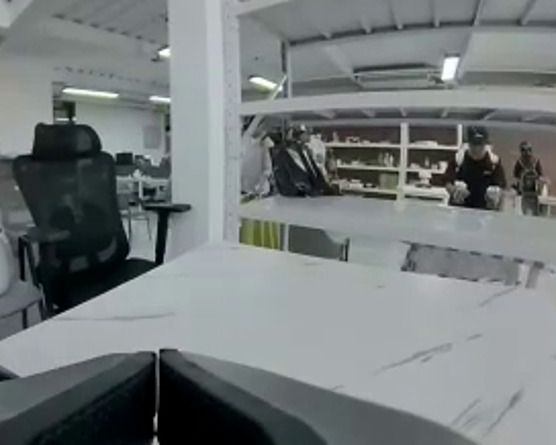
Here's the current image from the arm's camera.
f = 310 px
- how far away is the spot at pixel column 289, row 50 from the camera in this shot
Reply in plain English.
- The spot at pixel column 289, row 50 has a depth from the camera of 158.7 centimeters.
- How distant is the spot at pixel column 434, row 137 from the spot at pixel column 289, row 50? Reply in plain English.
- The 3D distance between the spot at pixel column 289, row 50 and the spot at pixel column 434, row 137 comes to 400.6 centimeters.
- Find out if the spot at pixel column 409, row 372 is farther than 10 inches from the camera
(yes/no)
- Yes
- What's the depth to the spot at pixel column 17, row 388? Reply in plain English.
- The spot at pixel column 17, row 388 lies at roughly 5.5 centimeters from the camera.
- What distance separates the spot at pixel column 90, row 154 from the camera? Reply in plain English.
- The spot at pixel column 90, row 154 is at a depth of 122.6 centimeters.
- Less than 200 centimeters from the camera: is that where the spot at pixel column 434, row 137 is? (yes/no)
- No
